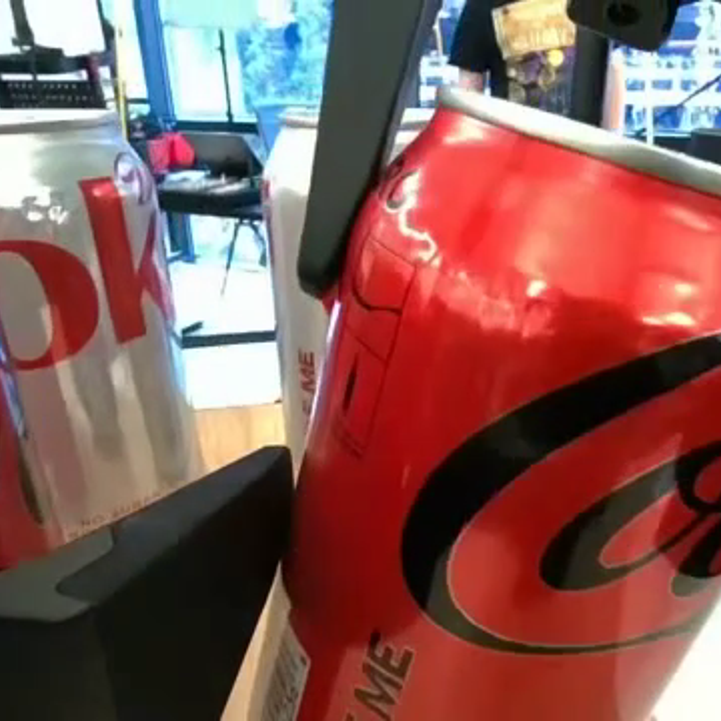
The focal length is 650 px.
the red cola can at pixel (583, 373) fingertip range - 5.1 cm.
